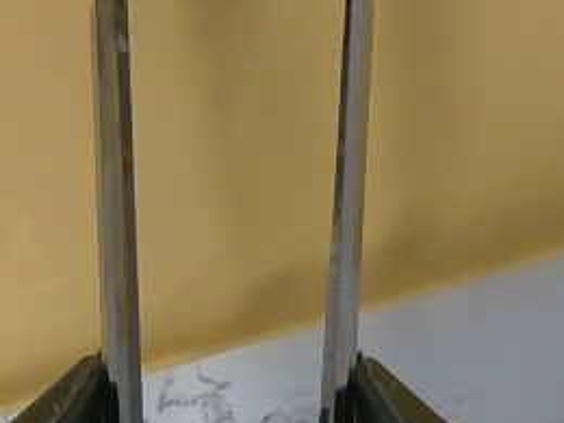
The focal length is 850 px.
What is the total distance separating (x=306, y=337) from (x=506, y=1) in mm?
91

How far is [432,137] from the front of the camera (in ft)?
0.663

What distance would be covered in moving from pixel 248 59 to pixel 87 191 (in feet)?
0.163

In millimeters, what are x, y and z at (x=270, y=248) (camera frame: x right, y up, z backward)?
(-3, -9, -203)

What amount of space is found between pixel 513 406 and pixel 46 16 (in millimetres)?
146

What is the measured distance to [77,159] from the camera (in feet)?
0.667

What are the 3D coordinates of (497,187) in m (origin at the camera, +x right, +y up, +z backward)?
(0.050, 0.005, -0.202)

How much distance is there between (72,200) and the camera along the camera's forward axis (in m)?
0.203

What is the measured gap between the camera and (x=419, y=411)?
0.117 m

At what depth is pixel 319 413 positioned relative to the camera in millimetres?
205

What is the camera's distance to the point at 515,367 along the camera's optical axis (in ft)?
0.672

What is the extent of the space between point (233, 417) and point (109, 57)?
0.302ft

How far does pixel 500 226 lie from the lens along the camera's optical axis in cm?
20.2

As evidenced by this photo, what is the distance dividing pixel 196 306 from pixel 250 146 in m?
0.040

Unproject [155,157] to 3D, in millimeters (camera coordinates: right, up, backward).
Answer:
(-30, 13, -203)

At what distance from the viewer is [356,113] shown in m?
0.202

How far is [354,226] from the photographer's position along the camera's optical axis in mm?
202

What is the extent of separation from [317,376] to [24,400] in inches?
2.77
